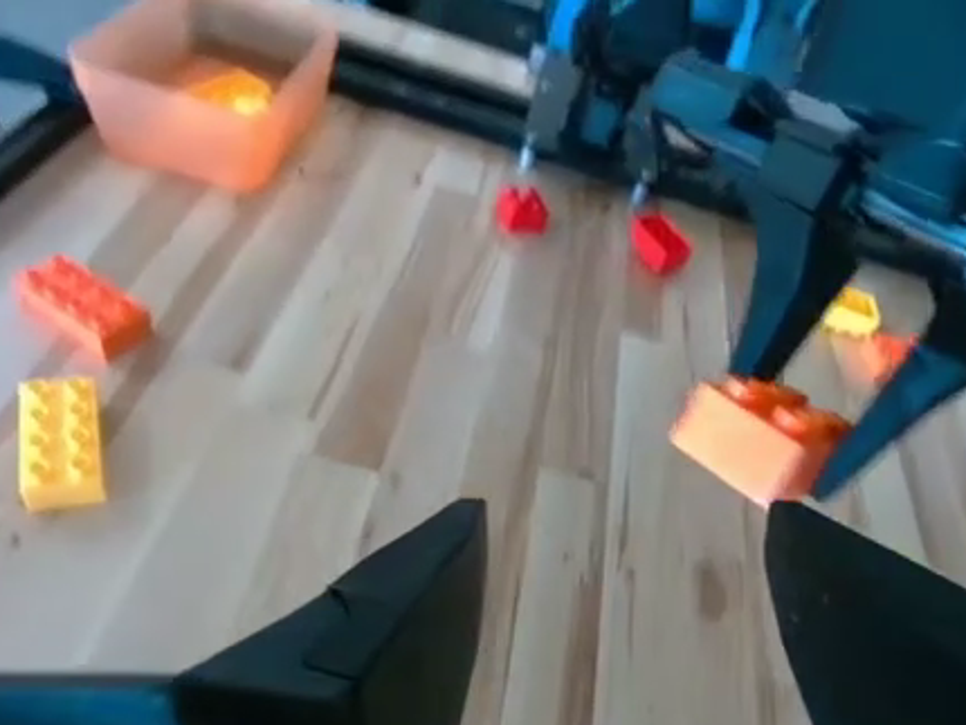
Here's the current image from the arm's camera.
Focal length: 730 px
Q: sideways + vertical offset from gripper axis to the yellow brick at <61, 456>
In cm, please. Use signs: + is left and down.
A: 24.9, 7.9
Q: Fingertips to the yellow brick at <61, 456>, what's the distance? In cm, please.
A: 33.6
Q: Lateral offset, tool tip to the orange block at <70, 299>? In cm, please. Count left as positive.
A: 28.4
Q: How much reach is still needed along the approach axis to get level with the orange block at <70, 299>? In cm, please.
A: 29.1
